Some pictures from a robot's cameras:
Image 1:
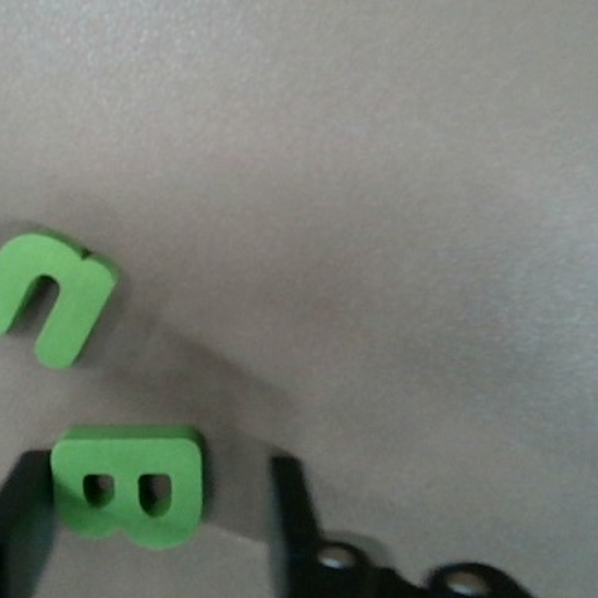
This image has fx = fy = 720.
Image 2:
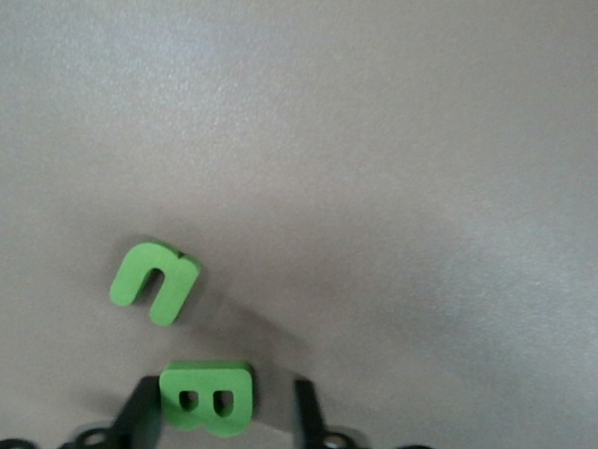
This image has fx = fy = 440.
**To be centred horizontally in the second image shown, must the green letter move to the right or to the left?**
right

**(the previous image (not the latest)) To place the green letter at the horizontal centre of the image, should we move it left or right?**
right

